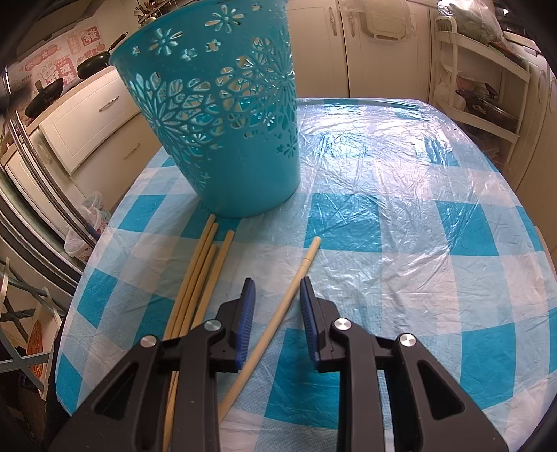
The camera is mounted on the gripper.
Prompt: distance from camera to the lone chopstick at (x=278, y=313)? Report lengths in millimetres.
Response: 122

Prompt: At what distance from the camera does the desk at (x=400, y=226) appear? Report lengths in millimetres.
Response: 142

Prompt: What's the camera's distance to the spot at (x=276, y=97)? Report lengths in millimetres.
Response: 110

